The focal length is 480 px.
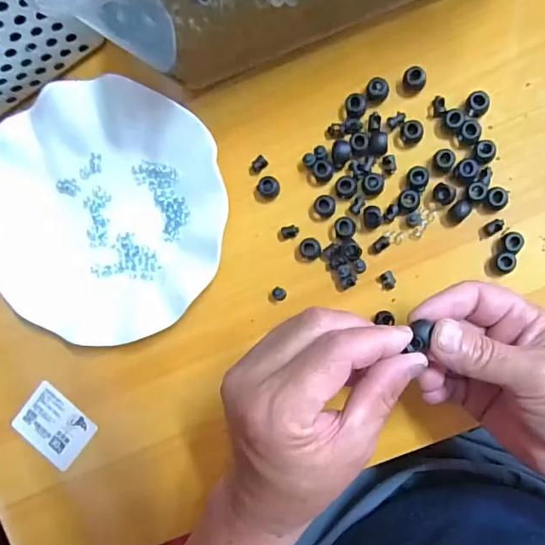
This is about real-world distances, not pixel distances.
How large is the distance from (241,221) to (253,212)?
1.1cm

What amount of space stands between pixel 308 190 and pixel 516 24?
0.18 meters

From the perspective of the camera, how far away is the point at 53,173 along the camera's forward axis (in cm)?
40.4

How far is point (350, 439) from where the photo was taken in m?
0.22

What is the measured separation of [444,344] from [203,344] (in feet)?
0.64

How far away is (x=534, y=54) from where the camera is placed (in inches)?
13.24

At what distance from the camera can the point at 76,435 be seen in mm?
392

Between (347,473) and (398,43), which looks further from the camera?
(398,43)

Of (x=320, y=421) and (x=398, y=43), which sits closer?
(x=320, y=421)

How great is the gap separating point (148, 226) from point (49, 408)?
0.548ft

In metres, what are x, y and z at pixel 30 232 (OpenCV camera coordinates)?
(-0.177, -0.024, 0.399)

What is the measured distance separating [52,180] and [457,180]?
29.8 centimetres

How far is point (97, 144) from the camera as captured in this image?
40.2cm

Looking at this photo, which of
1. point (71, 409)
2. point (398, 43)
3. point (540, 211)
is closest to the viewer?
point (540, 211)

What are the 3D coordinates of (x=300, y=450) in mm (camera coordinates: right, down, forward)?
(13, 81, 209)

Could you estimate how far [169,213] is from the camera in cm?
38.1

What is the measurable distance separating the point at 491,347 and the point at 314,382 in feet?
0.33

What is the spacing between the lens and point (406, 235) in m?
0.34

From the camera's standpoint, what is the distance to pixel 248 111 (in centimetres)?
39.3

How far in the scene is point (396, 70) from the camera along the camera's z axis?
0.36 meters

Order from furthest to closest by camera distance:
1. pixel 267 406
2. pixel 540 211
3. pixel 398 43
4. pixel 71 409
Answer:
pixel 71 409, pixel 398 43, pixel 540 211, pixel 267 406

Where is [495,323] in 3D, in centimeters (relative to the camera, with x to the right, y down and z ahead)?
(12.8, 2.9, 26.2)

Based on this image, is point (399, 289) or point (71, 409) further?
point (71, 409)
